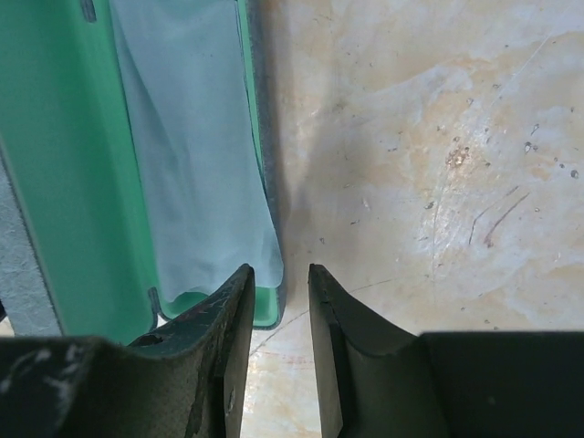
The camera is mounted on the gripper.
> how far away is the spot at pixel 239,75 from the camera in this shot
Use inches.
5.7
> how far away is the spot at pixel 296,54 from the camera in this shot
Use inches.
5.7
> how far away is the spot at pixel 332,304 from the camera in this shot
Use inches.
3.9
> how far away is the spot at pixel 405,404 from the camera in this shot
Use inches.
1.8
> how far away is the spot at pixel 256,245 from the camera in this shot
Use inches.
6.8
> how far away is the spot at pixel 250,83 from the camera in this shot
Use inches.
5.5
